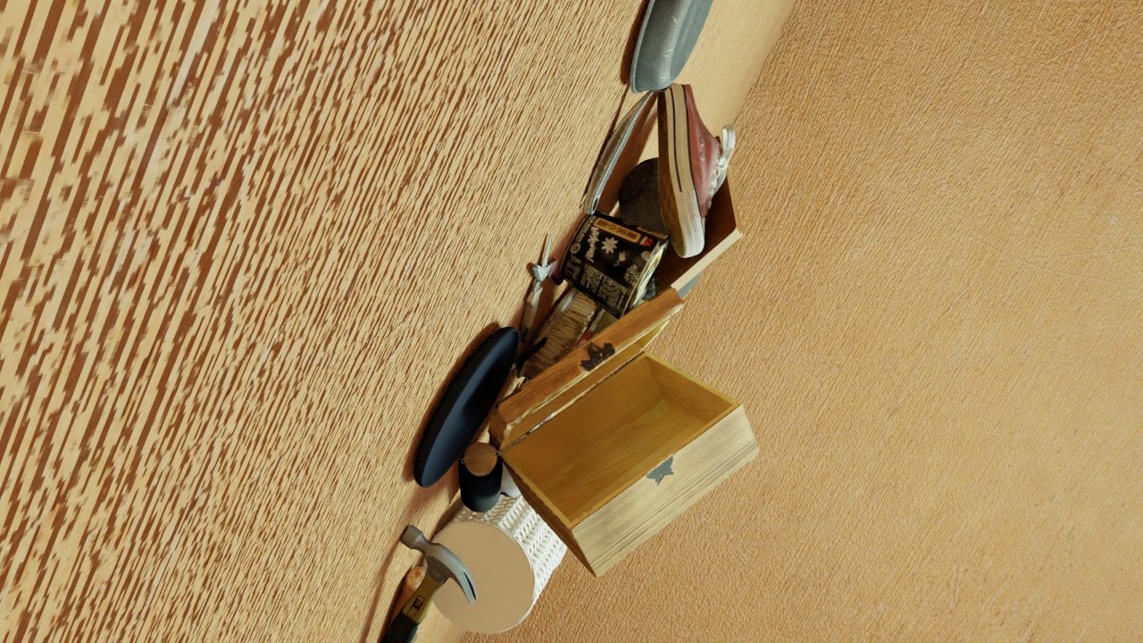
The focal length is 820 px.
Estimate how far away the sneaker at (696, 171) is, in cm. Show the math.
Edges: (687, 84), (690, 258)
True size across the line of sight ~ 23.6 cm
Apparent size = sqrt((690 - 687)**2 + (258 - 84)**2) = 174 px
Depth = focal length * true size / apparent size = 820 * 23.6 / 174 = 111.2 cm
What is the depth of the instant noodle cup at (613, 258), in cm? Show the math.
Edges: (654, 232), (613, 315)
True size across the line of sight ~ 12.6 cm
Apparent size = sqrt((654 - 613)**2 + (315 - 232)**2) = 93 px
Depth = focal length * true size / apparent size = 820 * 12.6 / 93 = 111.1 cm
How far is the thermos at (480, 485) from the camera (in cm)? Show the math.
Edges: (478, 442), (484, 512)
True size across the line of sight ~ 10.0 cm
Apparent size = sqrt((484 - 478)**2 + (512 - 442)**2) = 70 px
Depth = focal length * true size / apparent size = 820 * 10.0 / 70 = 117.1 cm
